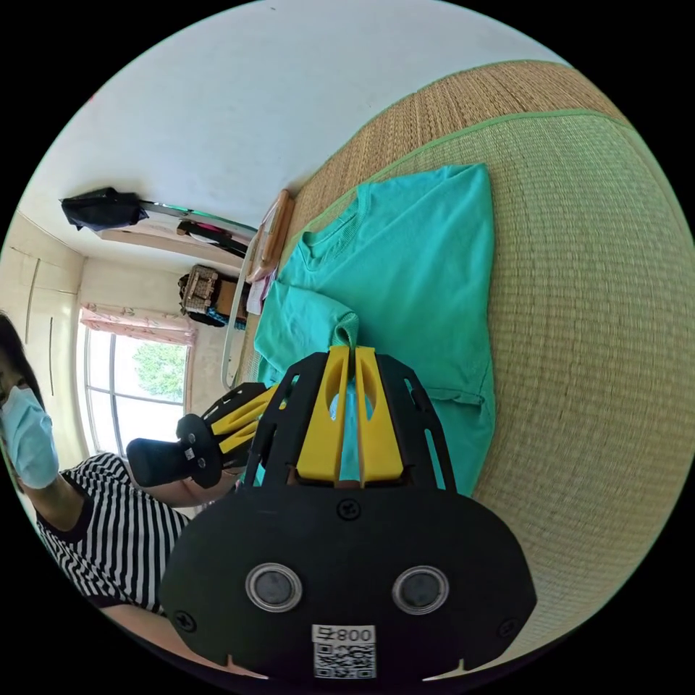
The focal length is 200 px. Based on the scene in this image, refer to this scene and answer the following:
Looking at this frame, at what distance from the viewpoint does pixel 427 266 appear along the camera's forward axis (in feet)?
0.71

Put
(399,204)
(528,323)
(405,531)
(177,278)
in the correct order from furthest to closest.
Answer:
(177,278) > (399,204) > (528,323) > (405,531)

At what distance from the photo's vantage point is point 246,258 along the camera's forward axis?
1087 mm

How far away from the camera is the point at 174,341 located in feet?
8.00

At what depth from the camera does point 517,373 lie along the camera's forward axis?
0.14 meters

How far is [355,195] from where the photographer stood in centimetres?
38.5

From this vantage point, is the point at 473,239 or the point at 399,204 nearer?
the point at 473,239

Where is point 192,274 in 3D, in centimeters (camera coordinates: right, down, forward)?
(-193.7, -98.8, 193.6)

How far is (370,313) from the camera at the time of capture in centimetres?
29.4

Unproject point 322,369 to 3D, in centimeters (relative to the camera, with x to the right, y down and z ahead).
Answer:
(-1.3, 0.7, 9.8)

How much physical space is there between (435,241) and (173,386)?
4.13 metres

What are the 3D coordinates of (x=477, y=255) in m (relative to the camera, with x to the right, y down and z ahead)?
(0.131, -0.102, 0.170)

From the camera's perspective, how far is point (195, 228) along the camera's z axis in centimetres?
100.3

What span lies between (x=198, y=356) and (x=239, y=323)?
113.1 cm

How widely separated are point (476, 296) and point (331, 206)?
1.628ft

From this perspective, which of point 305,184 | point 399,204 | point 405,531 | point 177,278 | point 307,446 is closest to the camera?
point 405,531

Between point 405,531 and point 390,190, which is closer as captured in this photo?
point 405,531

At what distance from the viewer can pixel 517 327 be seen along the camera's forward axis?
0.15m

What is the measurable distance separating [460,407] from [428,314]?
10.5 cm

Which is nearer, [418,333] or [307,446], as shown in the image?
[307,446]

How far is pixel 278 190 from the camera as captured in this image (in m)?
0.80

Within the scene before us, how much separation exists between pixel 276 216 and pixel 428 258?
0.83m

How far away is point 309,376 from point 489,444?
0.550 ft
